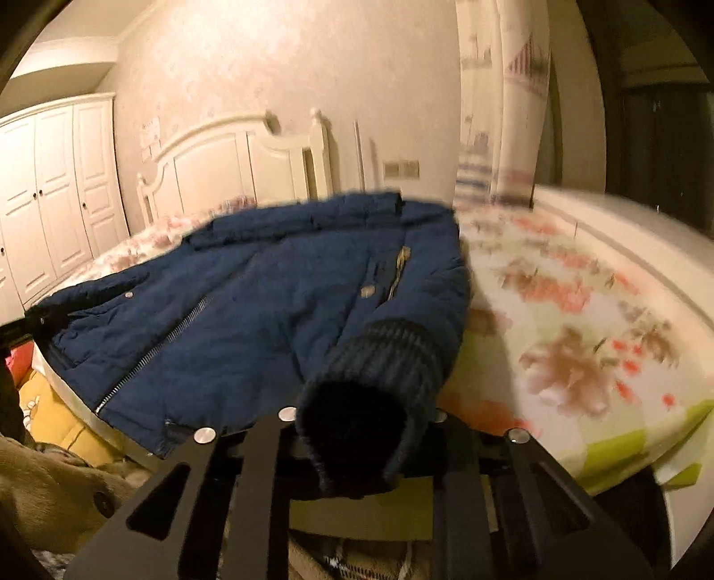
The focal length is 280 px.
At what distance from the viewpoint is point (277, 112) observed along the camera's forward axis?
118.7 centimetres

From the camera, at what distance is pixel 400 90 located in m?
1.037

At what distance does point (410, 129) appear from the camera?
1.128 m

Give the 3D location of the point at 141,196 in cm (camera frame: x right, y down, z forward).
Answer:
(-167.6, -76.2, 152.1)

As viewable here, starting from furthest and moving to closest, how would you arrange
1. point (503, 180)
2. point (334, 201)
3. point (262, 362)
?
point (503, 180) > point (334, 201) > point (262, 362)

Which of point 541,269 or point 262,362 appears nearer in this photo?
point 262,362

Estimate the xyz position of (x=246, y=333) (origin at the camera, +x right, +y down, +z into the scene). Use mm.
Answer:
(-84, 28, 192)

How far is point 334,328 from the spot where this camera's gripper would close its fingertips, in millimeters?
68

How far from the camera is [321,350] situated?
17.3cm

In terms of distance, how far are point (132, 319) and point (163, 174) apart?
72.27 inches

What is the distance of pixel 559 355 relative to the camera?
0.521 feet

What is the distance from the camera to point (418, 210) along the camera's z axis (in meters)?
0.421

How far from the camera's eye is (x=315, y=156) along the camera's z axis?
1222 millimetres

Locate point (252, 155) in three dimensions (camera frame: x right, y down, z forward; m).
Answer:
(-0.583, -0.766, 1.281)

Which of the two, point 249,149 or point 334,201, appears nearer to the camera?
point 334,201

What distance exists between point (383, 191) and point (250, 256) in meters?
0.270

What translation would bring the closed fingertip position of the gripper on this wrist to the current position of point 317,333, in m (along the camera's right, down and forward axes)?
(-0.030, -0.011, 0.060)

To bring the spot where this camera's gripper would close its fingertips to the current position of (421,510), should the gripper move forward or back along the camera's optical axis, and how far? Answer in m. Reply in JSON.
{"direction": "back", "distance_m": 0.035}

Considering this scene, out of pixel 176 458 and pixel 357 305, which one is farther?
pixel 357 305

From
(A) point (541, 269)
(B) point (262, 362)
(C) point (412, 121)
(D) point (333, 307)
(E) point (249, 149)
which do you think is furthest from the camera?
(E) point (249, 149)

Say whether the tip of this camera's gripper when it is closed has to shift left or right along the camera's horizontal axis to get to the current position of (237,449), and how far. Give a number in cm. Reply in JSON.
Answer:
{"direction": "left", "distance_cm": 3.4}

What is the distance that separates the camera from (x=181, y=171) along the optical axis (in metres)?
1.384

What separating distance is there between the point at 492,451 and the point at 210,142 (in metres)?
1.782

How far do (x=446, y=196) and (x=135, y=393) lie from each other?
1.380m

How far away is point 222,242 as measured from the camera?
44.4 cm

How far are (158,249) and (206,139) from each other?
1196 millimetres

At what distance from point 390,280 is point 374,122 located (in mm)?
1211
